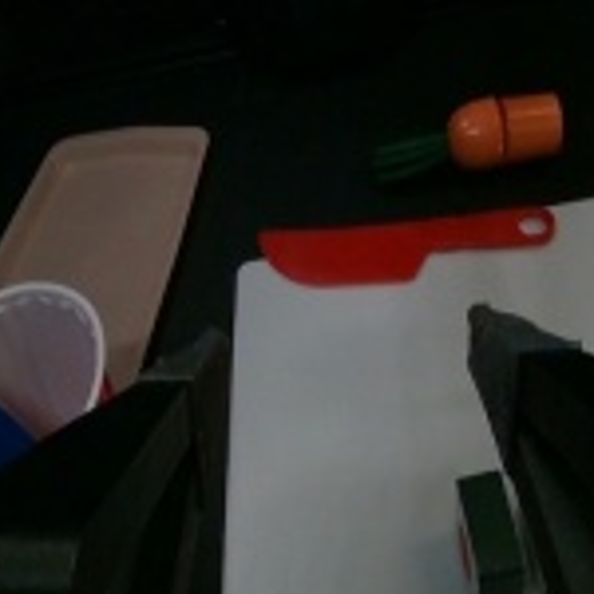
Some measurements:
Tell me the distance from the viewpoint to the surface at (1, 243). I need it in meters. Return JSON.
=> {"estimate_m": 0.444}
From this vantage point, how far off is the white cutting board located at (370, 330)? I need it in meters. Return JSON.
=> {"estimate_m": 0.353}
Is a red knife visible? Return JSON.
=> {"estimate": true}
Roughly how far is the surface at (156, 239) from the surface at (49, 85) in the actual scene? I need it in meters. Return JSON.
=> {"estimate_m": 0.225}
